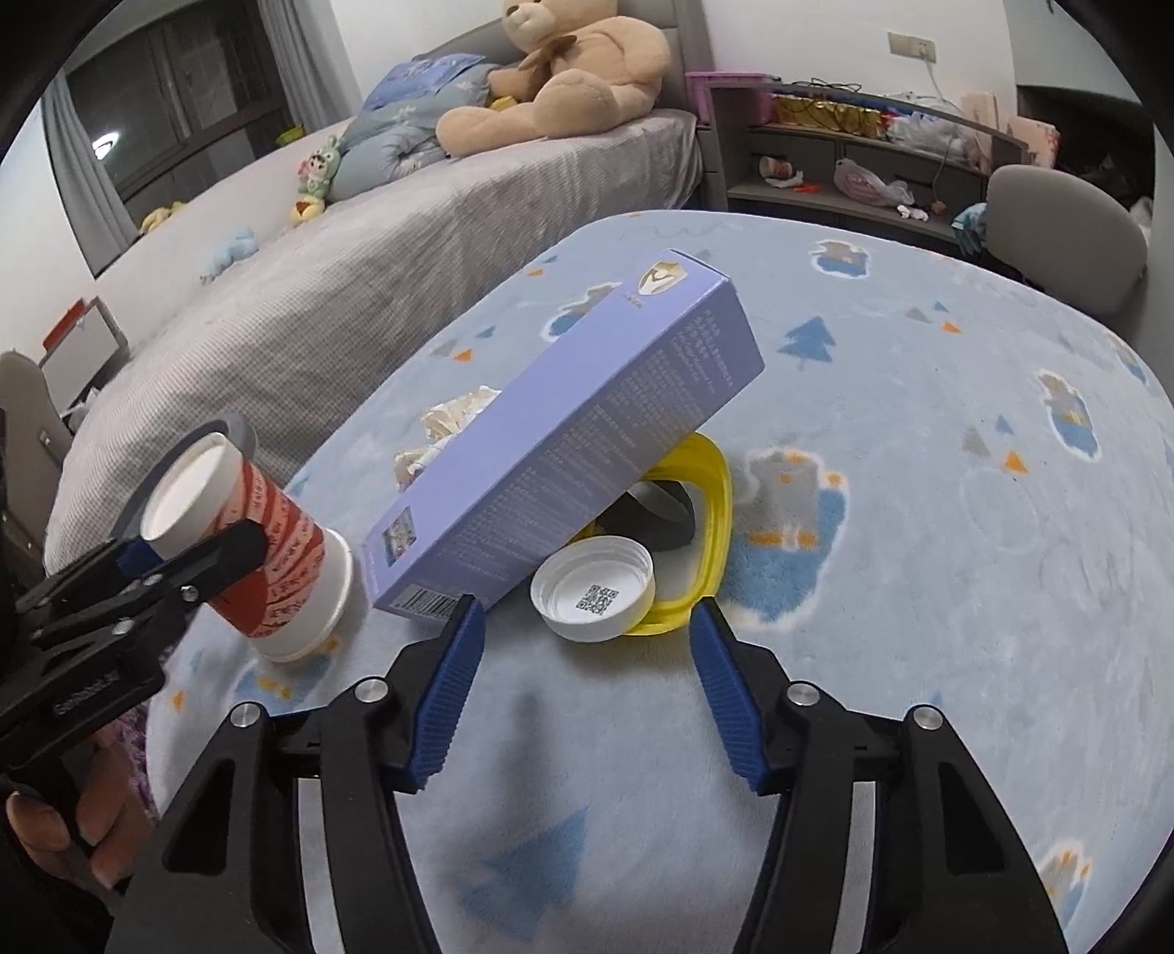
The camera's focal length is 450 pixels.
Which way should the blue fleece table cover at (x=952, y=459) be pushed to move it toward the nearest side edge of the photo, right or left?
A) right B) left
A
Sorting the image centre and the blue fleece table cover at (x=952, y=459) by x ascending, which comes first, the object or the centre?
A) the object B) the centre
B
